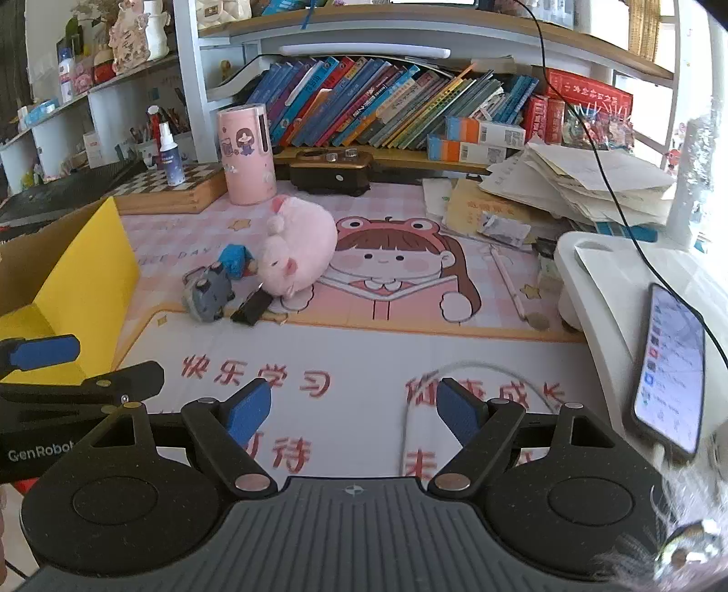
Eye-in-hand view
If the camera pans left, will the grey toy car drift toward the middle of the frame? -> yes
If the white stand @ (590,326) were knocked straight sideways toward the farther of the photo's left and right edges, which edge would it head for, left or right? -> left
